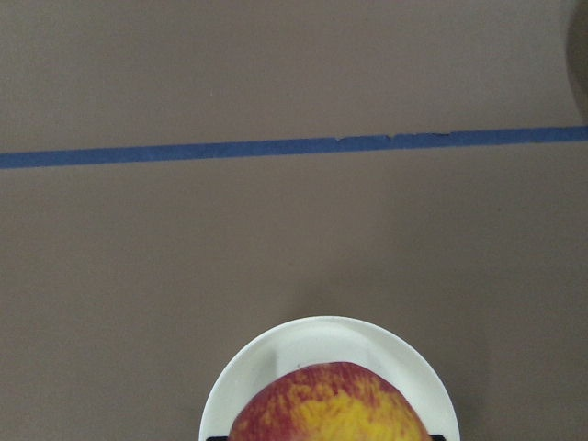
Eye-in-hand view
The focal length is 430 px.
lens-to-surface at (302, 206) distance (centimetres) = 26.0
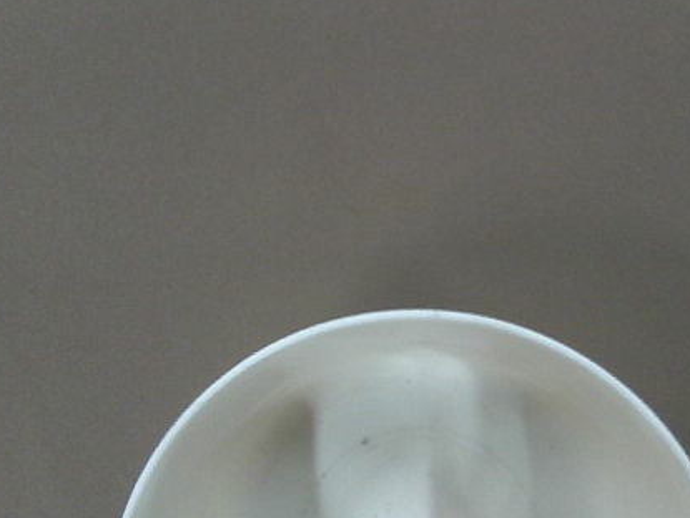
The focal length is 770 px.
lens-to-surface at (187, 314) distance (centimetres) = 19.9
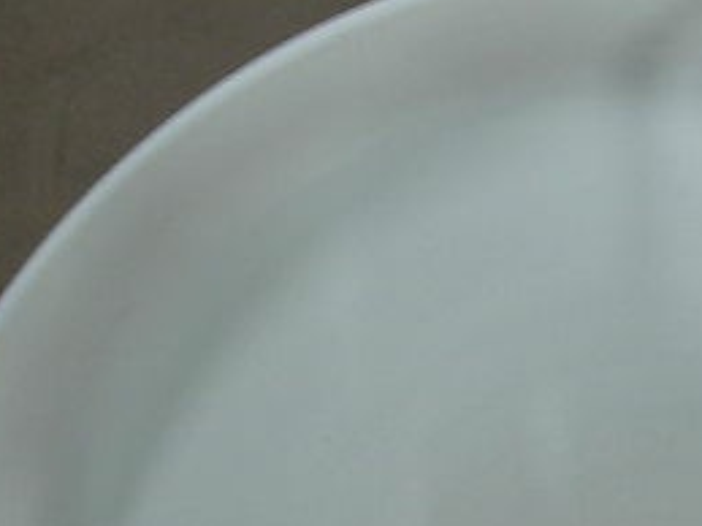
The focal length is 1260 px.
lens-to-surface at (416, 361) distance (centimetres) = 15.3
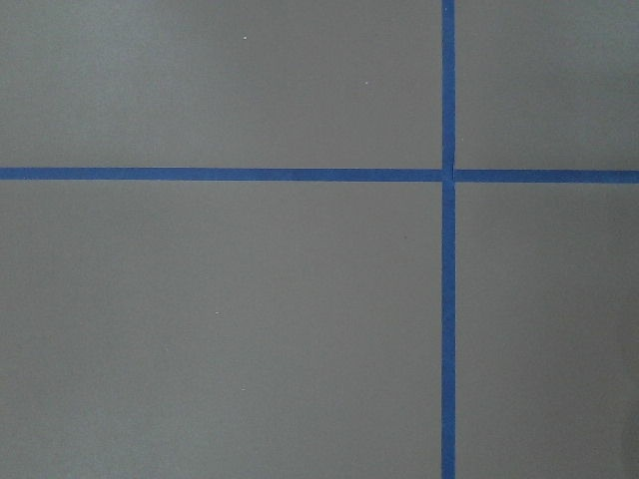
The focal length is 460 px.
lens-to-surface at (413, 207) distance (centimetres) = 35.3
